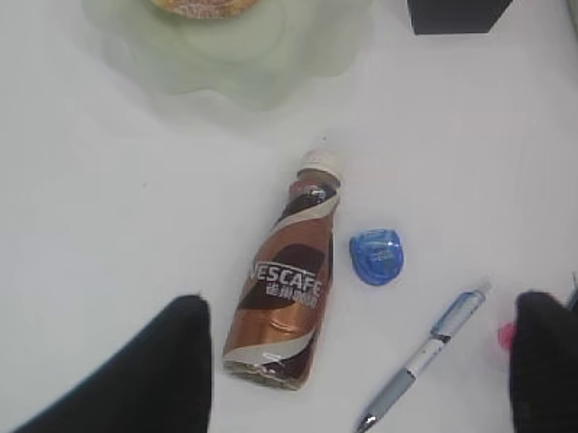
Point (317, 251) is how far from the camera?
Around 19.0 in

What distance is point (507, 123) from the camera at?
Around 23.2 in

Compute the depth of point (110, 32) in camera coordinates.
Around 20.3 in

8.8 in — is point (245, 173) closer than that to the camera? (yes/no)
No

